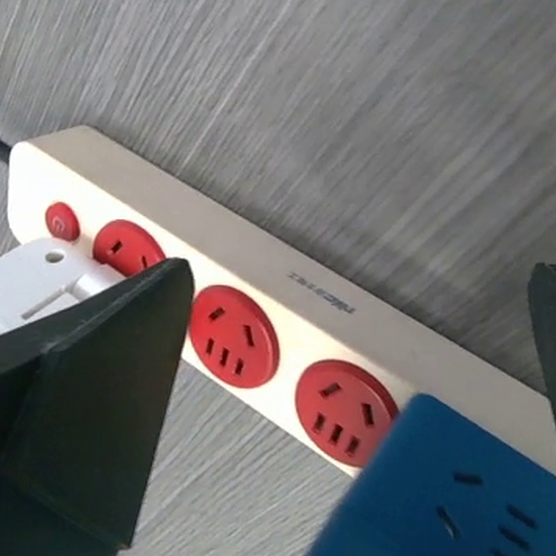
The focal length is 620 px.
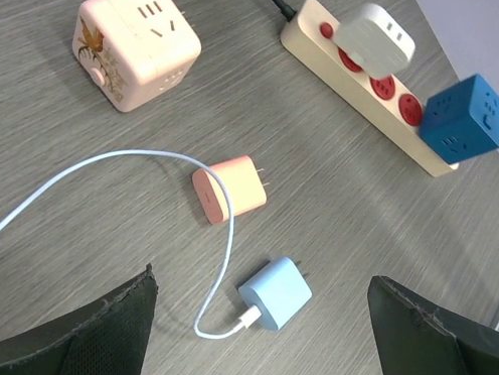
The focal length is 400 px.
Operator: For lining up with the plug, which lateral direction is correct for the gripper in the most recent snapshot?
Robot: Left
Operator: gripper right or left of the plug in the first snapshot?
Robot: Left
